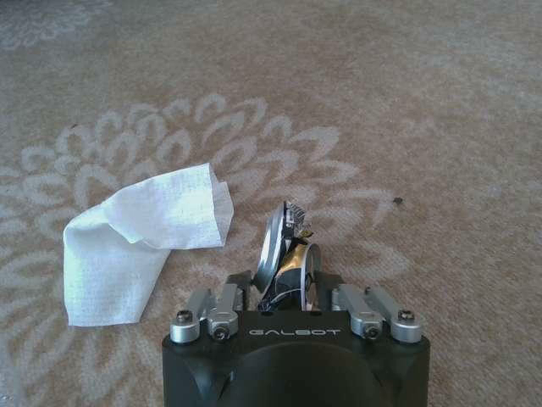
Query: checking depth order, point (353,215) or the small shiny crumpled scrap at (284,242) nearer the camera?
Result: the small shiny crumpled scrap at (284,242)
